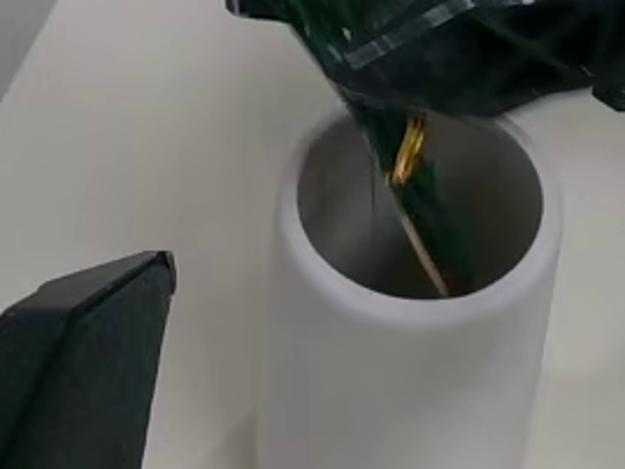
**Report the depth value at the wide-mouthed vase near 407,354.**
Approx. 18.9 centimeters

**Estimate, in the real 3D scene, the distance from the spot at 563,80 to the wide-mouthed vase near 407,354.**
Approx. 8.3 centimeters

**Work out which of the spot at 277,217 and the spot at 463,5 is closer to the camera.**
The spot at 463,5

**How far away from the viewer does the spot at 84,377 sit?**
Approx. 7.7 centimeters

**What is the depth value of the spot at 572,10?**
Approx. 11.1 centimeters

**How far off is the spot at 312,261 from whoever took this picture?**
Approx. 18.6 centimeters

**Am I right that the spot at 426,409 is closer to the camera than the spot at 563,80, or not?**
No

